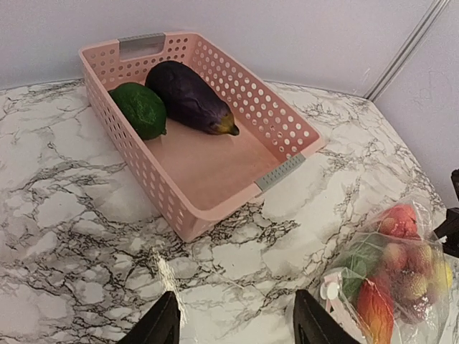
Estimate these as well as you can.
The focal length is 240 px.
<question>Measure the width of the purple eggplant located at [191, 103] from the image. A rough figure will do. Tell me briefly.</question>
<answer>Looks like 63 millimeters.</answer>
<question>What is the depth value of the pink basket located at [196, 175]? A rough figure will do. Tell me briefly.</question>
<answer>The camera is 296 millimeters from the pink basket located at [196, 175].</answer>
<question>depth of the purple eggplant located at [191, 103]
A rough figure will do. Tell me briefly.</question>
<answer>The purple eggplant located at [191, 103] sits about 296 millimeters away.</answer>
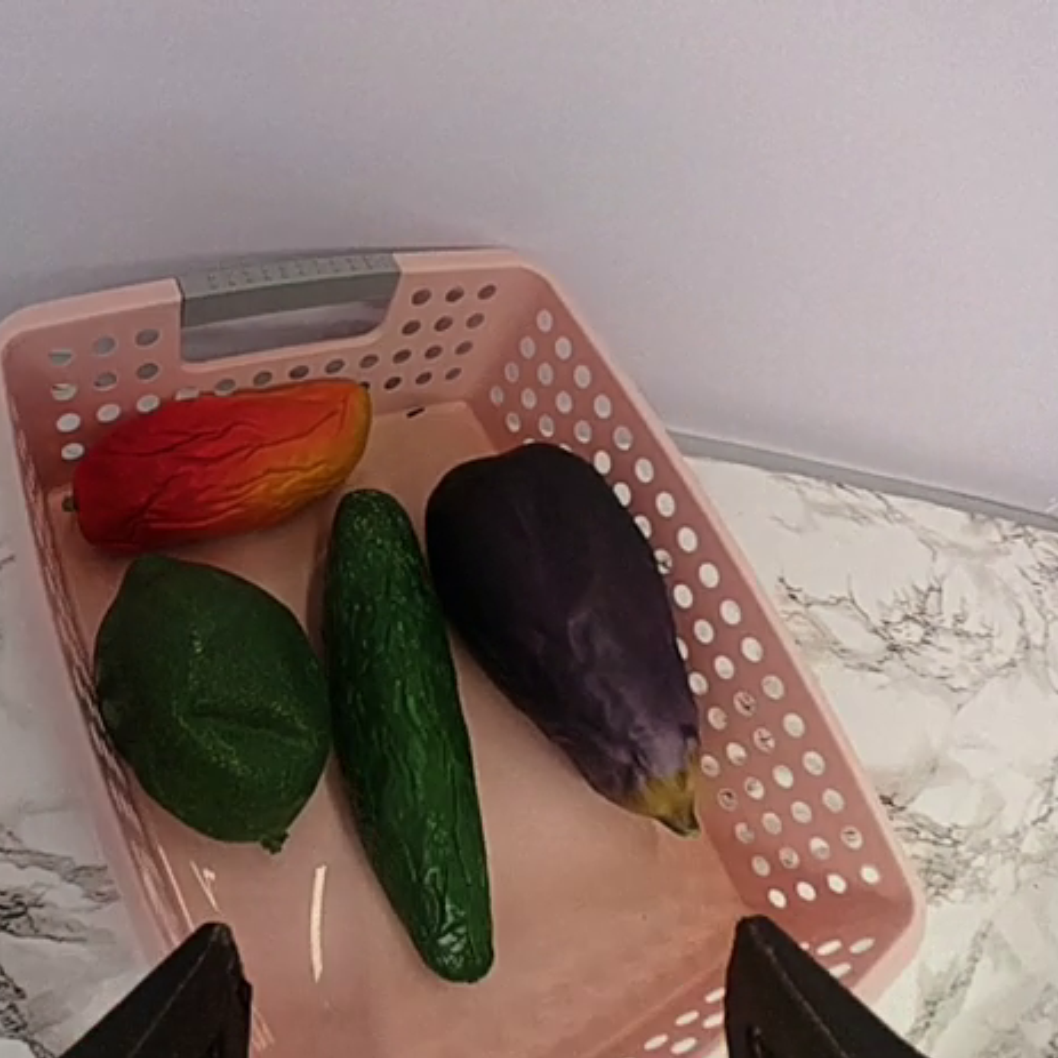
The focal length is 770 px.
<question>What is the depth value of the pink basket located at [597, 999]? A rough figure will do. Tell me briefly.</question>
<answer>The camera is 240 millimeters from the pink basket located at [597, 999].</answer>
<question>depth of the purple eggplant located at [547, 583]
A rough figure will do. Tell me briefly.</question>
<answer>The purple eggplant located at [547, 583] sits about 241 millimeters away.</answer>
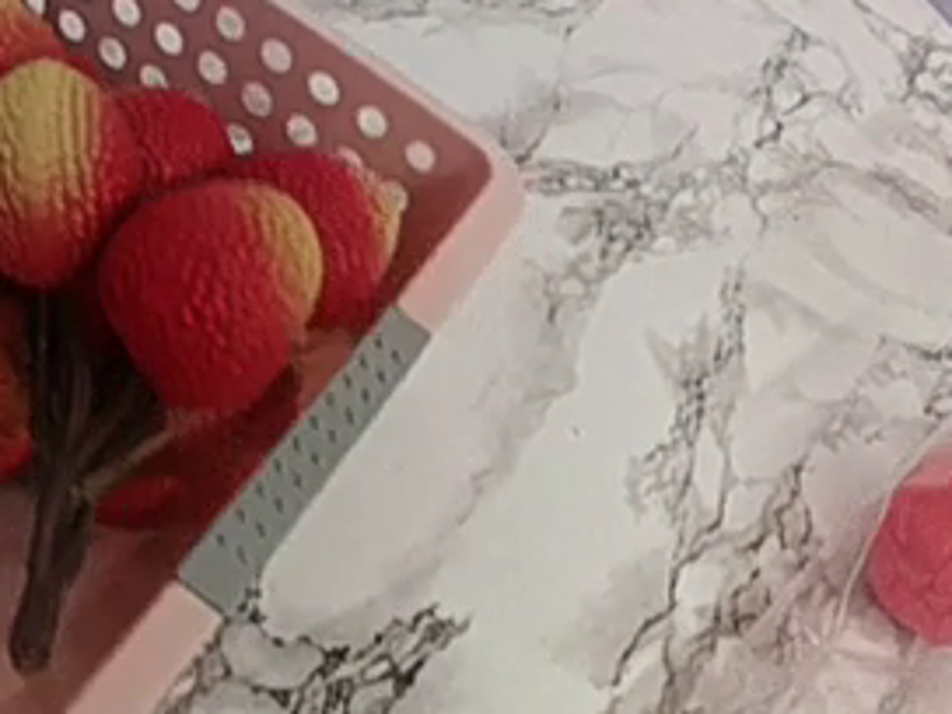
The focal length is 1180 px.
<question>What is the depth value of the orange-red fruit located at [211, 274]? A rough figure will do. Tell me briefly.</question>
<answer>The camera is 189 millimeters from the orange-red fruit located at [211, 274].</answer>
